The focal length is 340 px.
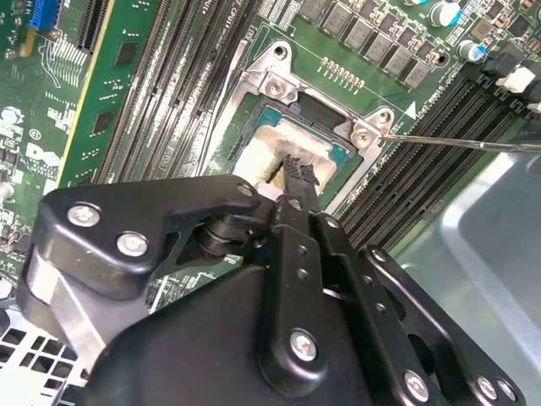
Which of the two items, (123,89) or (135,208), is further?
(123,89)

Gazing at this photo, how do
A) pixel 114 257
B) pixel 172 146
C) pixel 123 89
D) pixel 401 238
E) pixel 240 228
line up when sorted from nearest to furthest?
1. pixel 114 257
2. pixel 240 228
3. pixel 123 89
4. pixel 172 146
5. pixel 401 238

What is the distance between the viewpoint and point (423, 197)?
177mm

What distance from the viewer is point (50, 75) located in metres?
0.142

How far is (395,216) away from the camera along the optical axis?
183 millimetres

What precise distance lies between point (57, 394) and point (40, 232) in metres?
0.222

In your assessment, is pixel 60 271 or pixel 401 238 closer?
pixel 60 271

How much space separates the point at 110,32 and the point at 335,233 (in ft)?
0.328

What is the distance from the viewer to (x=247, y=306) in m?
0.073

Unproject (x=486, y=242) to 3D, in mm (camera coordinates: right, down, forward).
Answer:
(103, 19, 157)

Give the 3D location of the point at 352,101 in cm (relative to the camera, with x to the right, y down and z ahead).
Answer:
(3.7, -4.5, 15.0)

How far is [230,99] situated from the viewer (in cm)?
14.8

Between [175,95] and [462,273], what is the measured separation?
0.513ft

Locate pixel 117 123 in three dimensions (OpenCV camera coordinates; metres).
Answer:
(-0.067, -0.034, 0.148)

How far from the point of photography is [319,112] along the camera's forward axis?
151mm

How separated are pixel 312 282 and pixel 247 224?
0.115 ft

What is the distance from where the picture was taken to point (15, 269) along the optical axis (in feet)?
0.657

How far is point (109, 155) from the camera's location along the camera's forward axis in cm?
15.7

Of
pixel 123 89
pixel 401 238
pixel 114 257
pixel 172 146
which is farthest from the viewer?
pixel 401 238

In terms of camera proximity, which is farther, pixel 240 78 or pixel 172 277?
pixel 172 277

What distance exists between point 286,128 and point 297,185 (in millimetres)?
27

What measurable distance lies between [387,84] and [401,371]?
4.71 inches

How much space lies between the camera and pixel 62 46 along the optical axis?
13.6 centimetres
